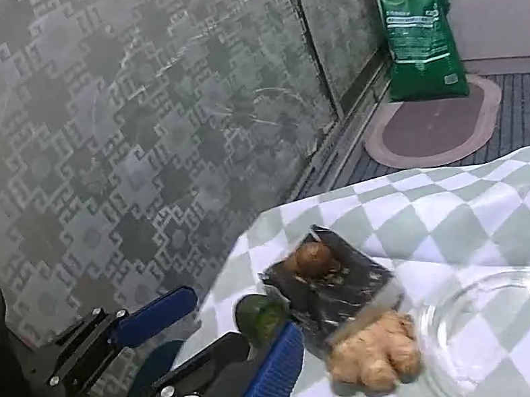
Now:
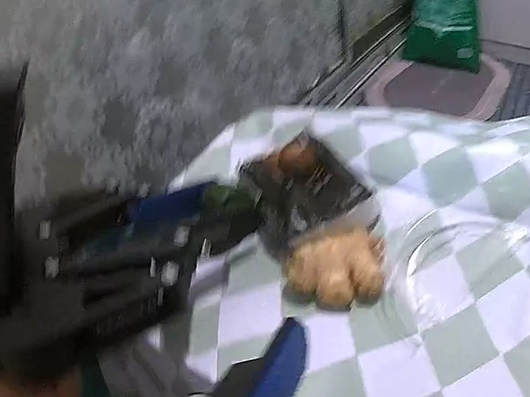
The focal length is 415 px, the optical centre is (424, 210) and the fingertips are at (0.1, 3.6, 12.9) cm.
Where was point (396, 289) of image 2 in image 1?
[434, 360]
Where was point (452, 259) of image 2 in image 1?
[479, 319]
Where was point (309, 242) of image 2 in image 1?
[344, 339]
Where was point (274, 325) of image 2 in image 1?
out of view
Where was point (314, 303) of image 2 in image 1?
[362, 391]
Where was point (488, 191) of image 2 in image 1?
[499, 241]
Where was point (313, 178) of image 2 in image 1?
[334, 272]
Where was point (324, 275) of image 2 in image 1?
[365, 364]
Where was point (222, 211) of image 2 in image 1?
[259, 325]
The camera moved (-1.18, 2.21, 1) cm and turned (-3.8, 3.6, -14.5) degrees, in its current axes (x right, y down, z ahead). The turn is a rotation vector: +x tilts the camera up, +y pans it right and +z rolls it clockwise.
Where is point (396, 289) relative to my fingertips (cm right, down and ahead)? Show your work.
Match in image 1: (434, 360)
Lens distortion: too large to triangulate
Depth ~ 19.2 cm
Right of the camera = (x - centre x) * depth / focal length = (396 - 424) * 19.2 / 415 = -1.3 cm
Down from the camera = (y - centre y) * depth / focal length = (289 - 210) * 19.2 / 415 = 3.7 cm
Offset = (right, down, depth) - fingertips = (-1.3, 3.7, 19.2) - (0.1, 3.6, 12.9) = (-1.4, 0.1, 6.3) cm
Would the fingertips close on that exact spot? no
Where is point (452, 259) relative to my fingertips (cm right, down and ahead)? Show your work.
Match in image 1: (479, 319)
Lens distortion: too large to triangulate
Depth ~ 20.6 cm
Right of the camera = (x - centre x) * depth / focal length = (452 - 424) * 20.6 / 415 = 1.4 cm
Down from the camera = (y - centre y) * depth / focal length = (259 - 210) * 20.6 / 415 = 2.4 cm
Offset = (right, down, depth) - fingertips = (1.4, 2.4, 20.6) - (0.1, 3.6, 12.9) = (1.3, -1.2, 7.7) cm
Would the fingertips close on that exact spot? no
